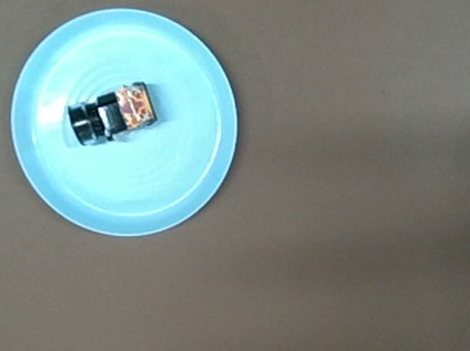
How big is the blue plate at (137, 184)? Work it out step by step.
Physical span ≈ 18.5 cm
Edges: (123, 9), (123, 235)
Apparent span = 235 - 9 = 226 px
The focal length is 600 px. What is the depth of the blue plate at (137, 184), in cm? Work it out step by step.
Distance from the camera = focal length * physical span / apparent span = 600 * 18.5 / 226 = 49.1 cm
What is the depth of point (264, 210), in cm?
52.7
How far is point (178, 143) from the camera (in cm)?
50.4
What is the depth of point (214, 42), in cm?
49.7
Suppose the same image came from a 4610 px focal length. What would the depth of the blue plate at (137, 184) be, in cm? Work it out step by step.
Distance from the camera = focal length * physical span / apparent span = 4610 * 18.5 / 226 = 377.4 cm
